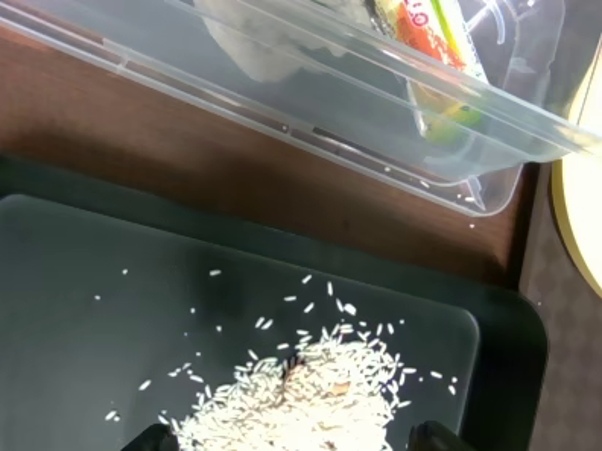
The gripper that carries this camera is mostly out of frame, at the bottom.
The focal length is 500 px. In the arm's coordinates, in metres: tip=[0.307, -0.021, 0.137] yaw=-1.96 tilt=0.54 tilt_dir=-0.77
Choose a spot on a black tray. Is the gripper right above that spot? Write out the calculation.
Black tray: pixel (6, 356)
Going straight down, the gripper lands at: (221, 358)
Gap right in the image ≈ -0.094 m
Gap up in the image ≈ 0.002 m
Image right, in the arm's axes = (cos(yaw), sin(yaw)) = (cos(-1.96), sin(-1.96)) = (-0.379, -0.925)
Image up, in the arm's axes = (-sin(yaw), cos(yaw)) = (0.925, -0.379)
Move = gap right · image right + gap up · image up = -0.094 · (-0.379, -0.925) + 0.002 · (0.925, -0.379) = (0.037, 0.086) m
New position = tip + move = (0.307, -0.021) + (0.037, 0.086) = (0.344, 0.065) m
Distance to move = √(0.037² + 0.086²) = 0.094 m
Lined up (within 0.02 m)? 0.094 ≥ 0.02, so no
